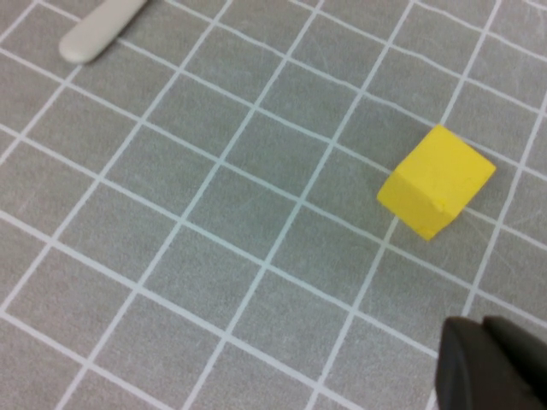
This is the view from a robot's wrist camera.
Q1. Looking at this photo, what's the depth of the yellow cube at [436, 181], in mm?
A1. 239 millimetres

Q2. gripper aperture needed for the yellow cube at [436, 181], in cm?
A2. 4.8 centimetres

